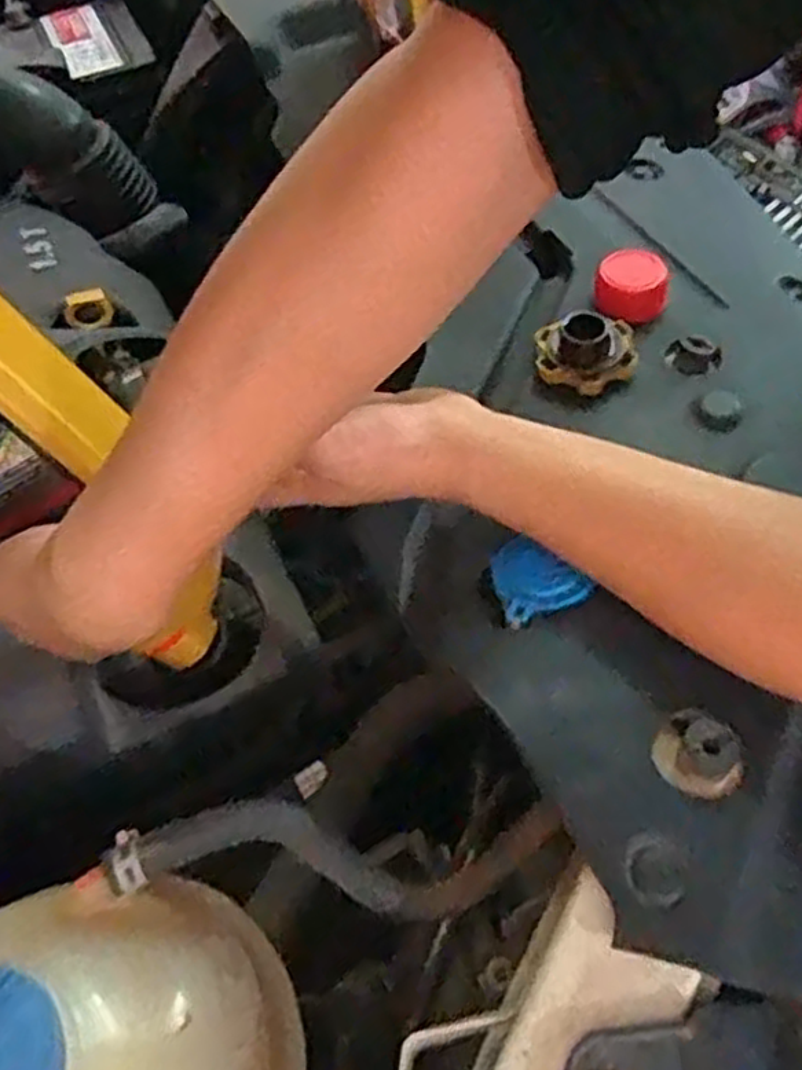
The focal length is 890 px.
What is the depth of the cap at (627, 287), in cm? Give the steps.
Edges: (631, 248), (631, 326)
Actual size ≈ 5.0 cm
Size in the image = 326 − 248 = 78 px
Depth = focal length × actual size / size in the image = 890 × 5.0 / 78 = 57.1 cm
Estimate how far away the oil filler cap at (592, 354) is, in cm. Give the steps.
Edges: (534, 354), (637, 354)
Actual size ≈ 6.2 cm
Size in the image = 637 − 534 = 103 px
Depth = focal length × actual size / size in the image = 890 × 6.2 / 103 = 53.6 cm
